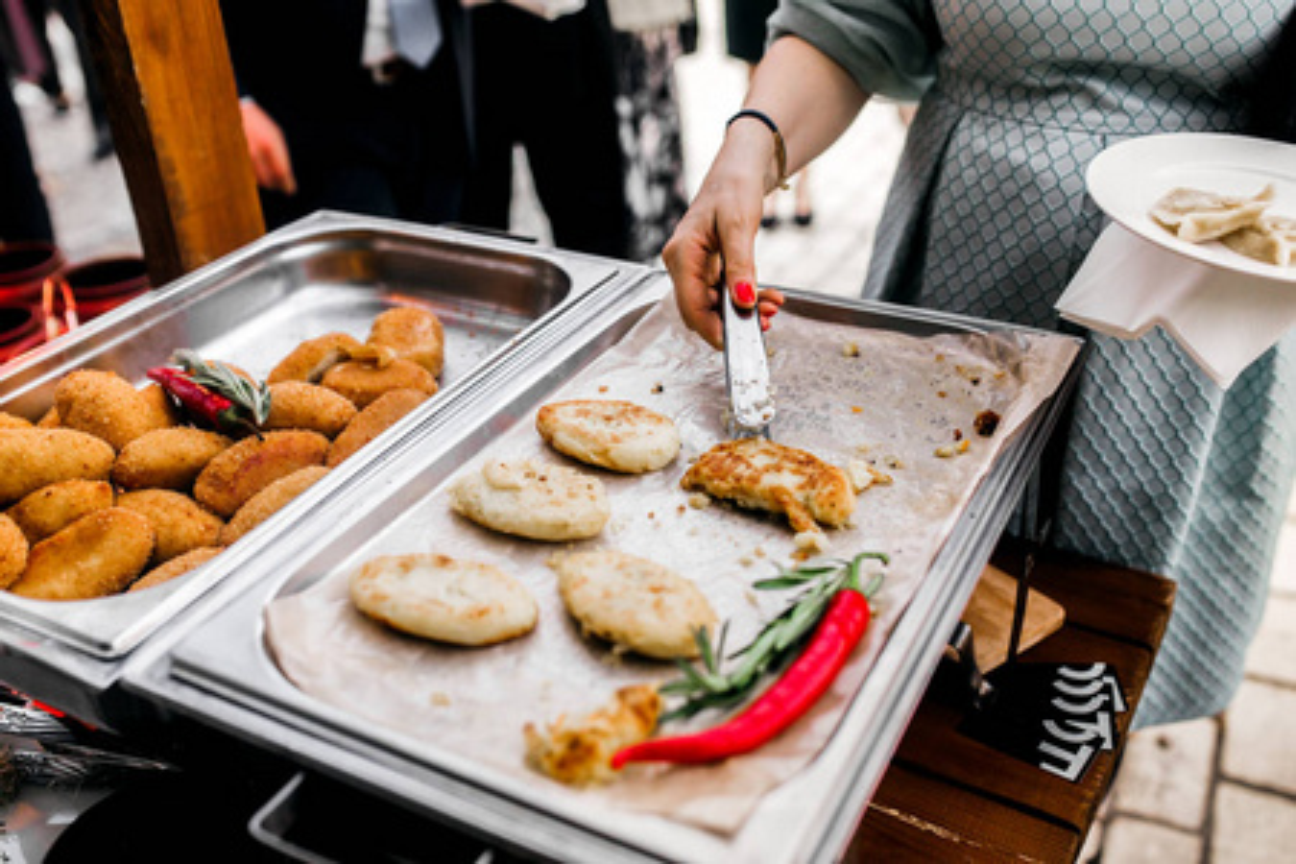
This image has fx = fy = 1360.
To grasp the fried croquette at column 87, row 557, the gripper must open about 45 mm.
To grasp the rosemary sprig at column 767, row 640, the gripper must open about 40 mm.
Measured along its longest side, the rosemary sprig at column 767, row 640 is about 134 mm.
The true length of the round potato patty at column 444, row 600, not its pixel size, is 95 mm.
